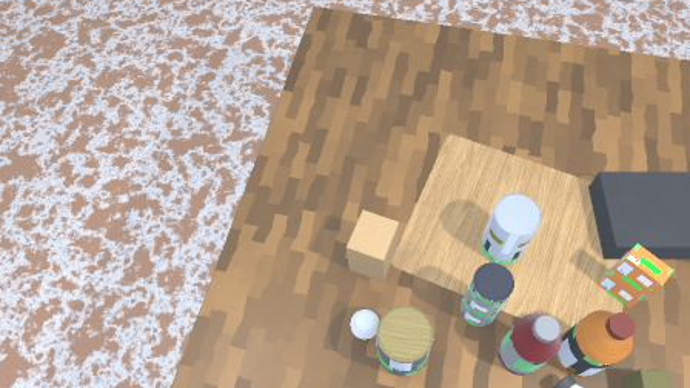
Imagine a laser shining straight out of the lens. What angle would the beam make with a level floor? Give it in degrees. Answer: 61°
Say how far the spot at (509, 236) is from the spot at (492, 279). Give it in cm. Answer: 9 centimetres
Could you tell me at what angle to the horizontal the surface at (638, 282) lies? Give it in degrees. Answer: 90°
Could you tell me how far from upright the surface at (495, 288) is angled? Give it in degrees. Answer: 88°
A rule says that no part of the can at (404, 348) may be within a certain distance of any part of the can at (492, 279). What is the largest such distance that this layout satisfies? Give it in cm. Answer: 7 centimetres
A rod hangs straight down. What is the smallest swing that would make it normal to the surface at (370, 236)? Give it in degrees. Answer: 0°
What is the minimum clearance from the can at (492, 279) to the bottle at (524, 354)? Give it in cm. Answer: 3 centimetres
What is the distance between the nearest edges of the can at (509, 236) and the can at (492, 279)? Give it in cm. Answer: 5 centimetres
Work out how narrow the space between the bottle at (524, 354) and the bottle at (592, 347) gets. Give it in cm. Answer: 2 centimetres
